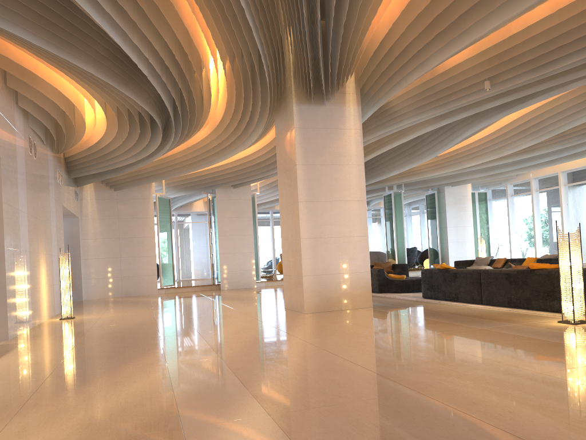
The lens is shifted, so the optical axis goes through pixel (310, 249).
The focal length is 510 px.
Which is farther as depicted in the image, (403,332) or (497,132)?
(497,132)

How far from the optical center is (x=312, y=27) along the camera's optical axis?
6.95 metres

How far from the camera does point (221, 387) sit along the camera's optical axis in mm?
3735

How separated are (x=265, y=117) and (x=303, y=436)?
7767 mm

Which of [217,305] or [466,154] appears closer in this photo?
[217,305]

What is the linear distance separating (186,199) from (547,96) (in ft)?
49.6

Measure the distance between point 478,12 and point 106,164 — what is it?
1008cm

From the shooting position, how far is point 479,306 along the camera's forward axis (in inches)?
314

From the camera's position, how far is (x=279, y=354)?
16.1 feet

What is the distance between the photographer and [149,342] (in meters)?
6.20

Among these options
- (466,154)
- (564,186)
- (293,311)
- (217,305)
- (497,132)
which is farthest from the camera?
(564,186)

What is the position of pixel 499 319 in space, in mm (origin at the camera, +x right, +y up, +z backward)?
(2404, -896, -6446)

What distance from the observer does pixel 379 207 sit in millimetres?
27543

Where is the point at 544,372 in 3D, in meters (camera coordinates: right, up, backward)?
(1.69, -0.88, -3.66)

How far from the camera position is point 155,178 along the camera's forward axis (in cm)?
1544

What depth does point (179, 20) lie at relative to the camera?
6.63m

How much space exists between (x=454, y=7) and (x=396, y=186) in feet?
47.3

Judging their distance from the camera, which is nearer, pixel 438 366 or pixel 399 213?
pixel 438 366

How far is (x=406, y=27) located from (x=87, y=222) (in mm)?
13278

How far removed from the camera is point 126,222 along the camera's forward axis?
667 inches

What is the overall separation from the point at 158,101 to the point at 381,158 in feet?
28.7

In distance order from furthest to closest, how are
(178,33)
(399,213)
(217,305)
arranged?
1. (399,213)
2. (217,305)
3. (178,33)

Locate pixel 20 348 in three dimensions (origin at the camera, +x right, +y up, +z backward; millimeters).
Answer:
(-3593, -1228, -6282)
